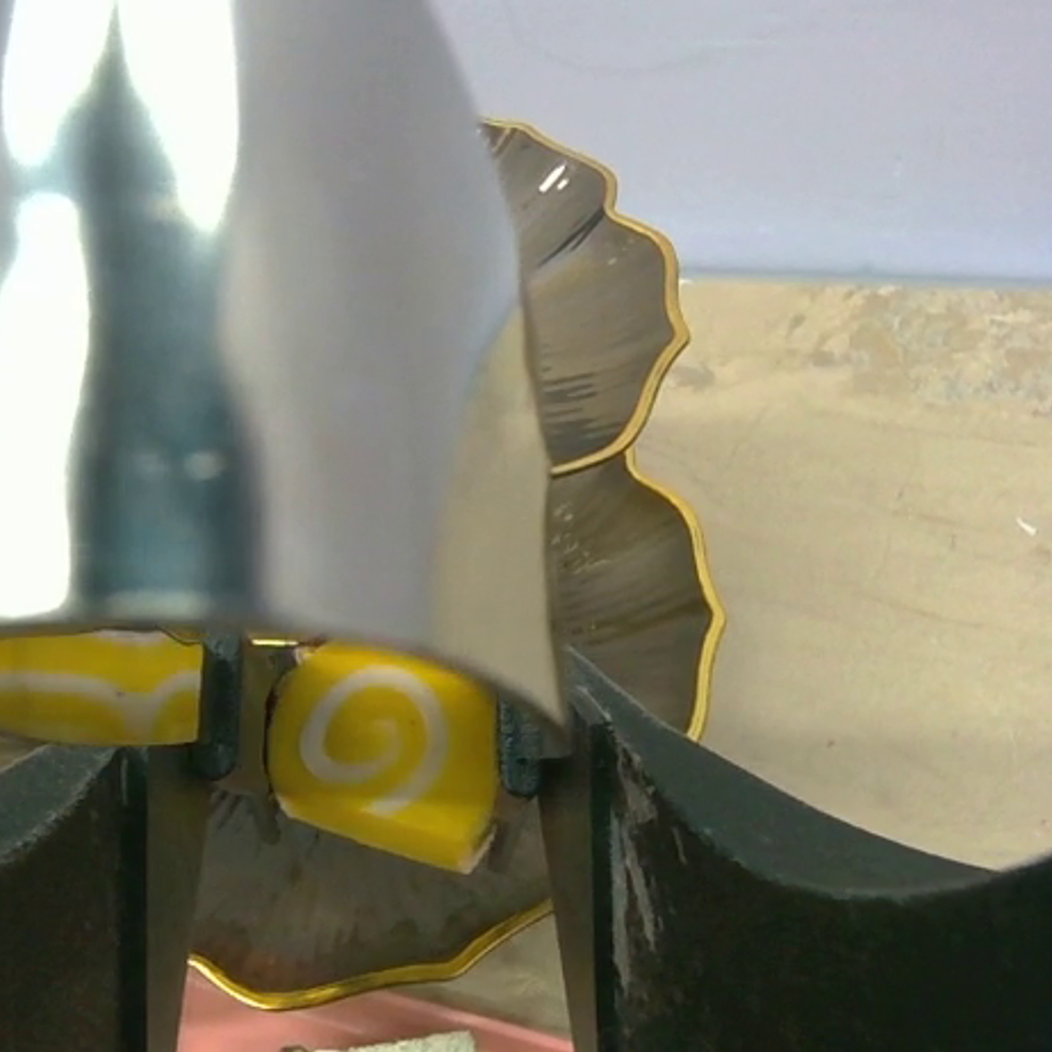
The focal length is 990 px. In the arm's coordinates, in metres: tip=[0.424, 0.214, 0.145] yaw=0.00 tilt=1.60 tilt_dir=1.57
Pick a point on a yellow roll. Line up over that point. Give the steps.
Yellow roll: pixel (383, 768)
Where the gripper would land: (425, 935)
Error right in the image ≈ 0.003 m
Error up in the image ≈ -0.023 m (as if seen from straight overhead; perspective puts the point's pixel above the landing spot)
Image right, in the arm's axes = (cos(yaw), sin(yaw)) = (cos(0.00), sin(0.00)) = (1.000, 0.000)
Image up, in the arm's axes = (-sin(yaw), cos(yaw)) = (0.000, 1.000)
Move = error right × image right + error up × image up = 0.003 × (1.000, 0.000) + (-0.023) × (0.000, 1.000) = (0.003, -0.023) m
Target = tip + move = (0.424, 0.214) + (0.003, -0.023) = (0.427, 0.191) m
Length of the move = √(0.003² + (-0.023)²) = 0.023 m
Lined up before moving (within 0.02 m)? 0.023 ≥ 0.02, so no
